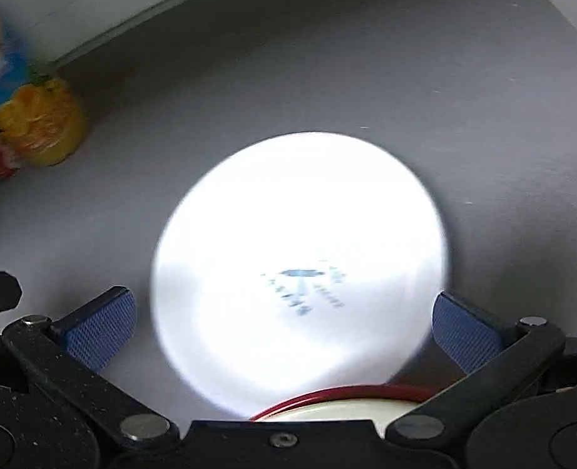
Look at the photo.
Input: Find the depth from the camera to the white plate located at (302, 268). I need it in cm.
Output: ~27.2 centimeters
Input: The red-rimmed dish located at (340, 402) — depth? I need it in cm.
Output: ~16.9 centimeters
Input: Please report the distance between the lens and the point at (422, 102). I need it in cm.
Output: ~29.5 centimeters
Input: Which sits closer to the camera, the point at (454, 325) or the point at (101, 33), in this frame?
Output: the point at (454, 325)
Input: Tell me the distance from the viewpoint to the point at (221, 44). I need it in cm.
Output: ~38.2 centimeters
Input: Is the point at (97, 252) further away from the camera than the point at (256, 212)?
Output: yes
